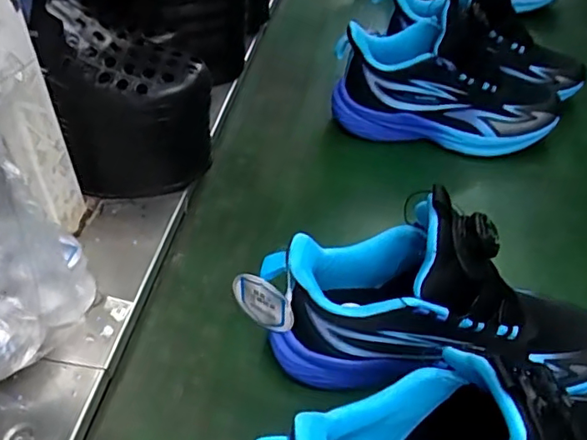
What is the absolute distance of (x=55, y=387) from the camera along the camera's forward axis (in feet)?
1.283

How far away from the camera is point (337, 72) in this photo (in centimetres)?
68.9

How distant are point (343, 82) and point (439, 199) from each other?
0.313 meters

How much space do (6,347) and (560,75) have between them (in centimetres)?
59.2

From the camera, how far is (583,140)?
2.006ft

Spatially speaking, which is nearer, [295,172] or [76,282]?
[76,282]

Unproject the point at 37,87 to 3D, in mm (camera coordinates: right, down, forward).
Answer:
(-180, -94, 410)

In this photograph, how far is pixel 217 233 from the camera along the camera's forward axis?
516mm

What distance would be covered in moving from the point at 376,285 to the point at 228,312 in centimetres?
11.9

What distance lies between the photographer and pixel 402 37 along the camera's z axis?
23.30 inches

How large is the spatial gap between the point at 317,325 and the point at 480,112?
0.324 meters

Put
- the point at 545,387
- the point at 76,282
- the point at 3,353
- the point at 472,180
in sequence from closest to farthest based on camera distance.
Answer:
the point at 545,387 → the point at 3,353 → the point at 76,282 → the point at 472,180

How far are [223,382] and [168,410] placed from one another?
41mm

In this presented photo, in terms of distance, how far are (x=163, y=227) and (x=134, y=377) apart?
0.419 feet

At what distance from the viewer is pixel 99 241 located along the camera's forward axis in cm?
47.8

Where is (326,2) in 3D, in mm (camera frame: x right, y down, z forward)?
(53, -348, 918)

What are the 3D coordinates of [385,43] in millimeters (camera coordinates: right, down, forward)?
(97, -185, 602)

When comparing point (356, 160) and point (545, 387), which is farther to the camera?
point (356, 160)

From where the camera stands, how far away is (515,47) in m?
0.619

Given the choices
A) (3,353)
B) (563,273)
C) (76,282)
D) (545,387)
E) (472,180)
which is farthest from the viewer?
(472,180)

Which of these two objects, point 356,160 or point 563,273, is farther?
point 356,160

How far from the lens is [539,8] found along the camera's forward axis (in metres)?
0.803

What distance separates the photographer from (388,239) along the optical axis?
386 mm
